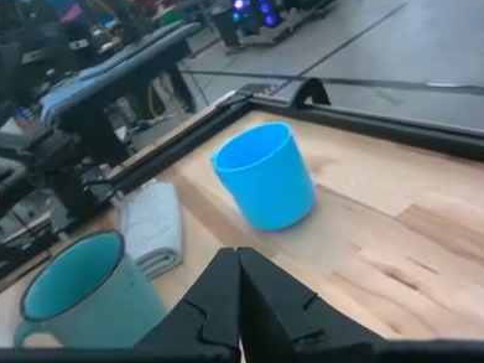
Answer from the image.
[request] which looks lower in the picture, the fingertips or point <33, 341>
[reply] Point <33, 341>
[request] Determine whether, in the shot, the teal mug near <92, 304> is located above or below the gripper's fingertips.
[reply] Below
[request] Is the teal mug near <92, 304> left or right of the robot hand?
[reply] Left
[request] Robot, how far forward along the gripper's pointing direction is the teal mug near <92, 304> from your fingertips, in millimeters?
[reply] About 179 mm
